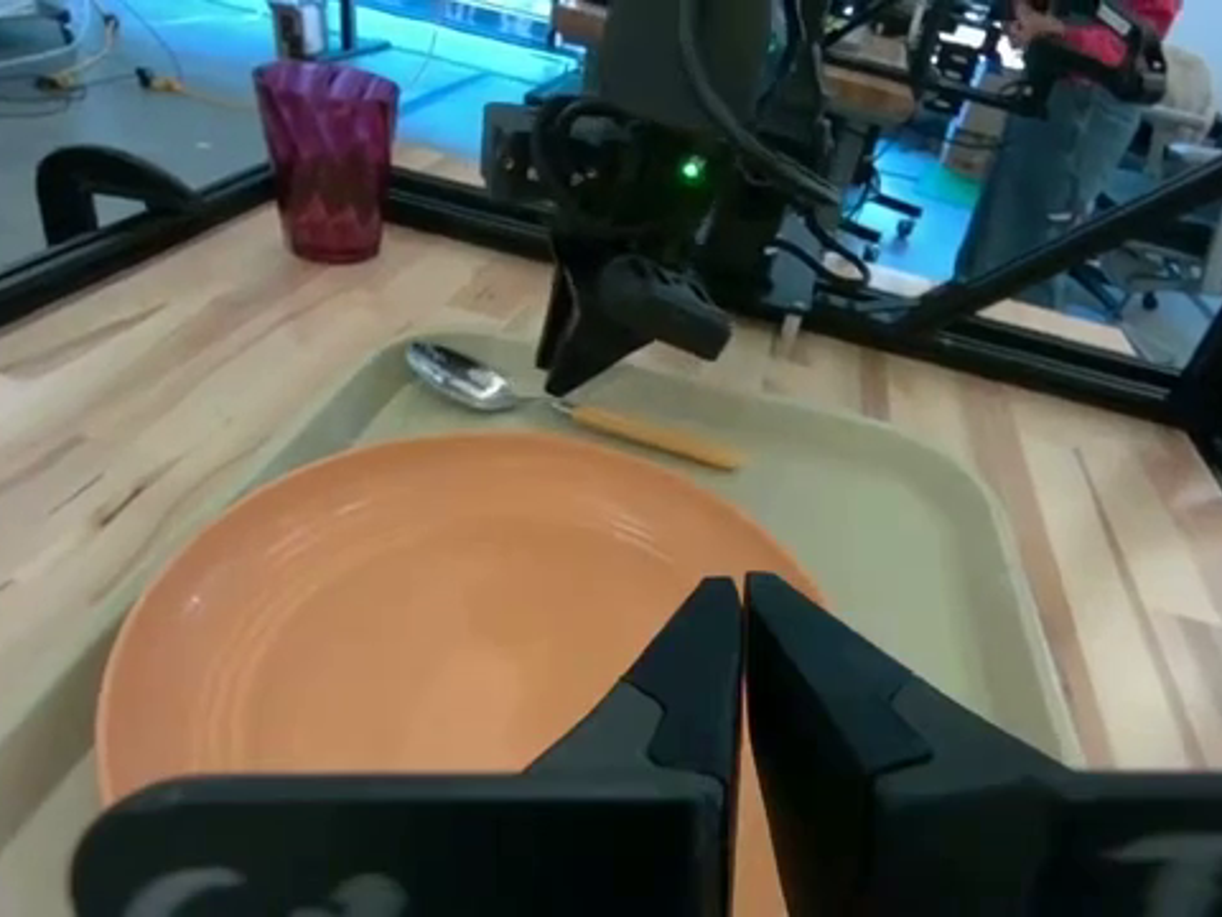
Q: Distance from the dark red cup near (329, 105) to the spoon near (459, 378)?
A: 207 millimetres
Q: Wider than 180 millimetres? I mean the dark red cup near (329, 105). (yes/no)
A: no
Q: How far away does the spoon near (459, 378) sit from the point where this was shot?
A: 459 millimetres
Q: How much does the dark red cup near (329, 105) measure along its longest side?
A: 124 millimetres
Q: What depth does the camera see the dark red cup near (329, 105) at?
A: 512 millimetres
